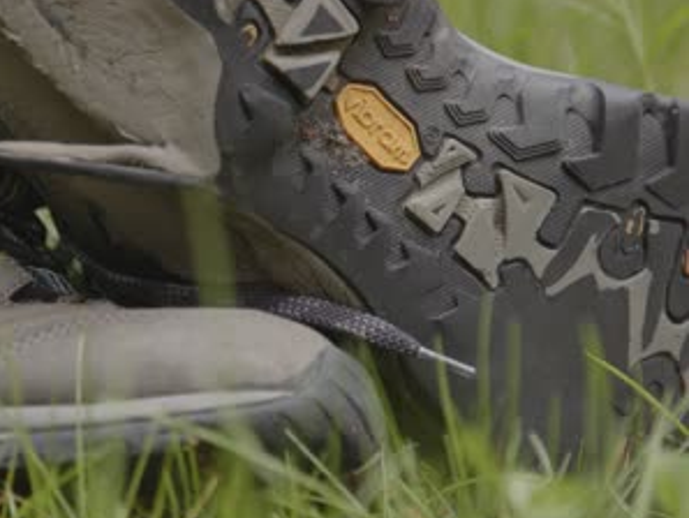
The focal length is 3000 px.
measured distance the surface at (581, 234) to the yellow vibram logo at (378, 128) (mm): 63
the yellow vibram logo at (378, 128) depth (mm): 767
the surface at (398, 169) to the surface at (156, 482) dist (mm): 122
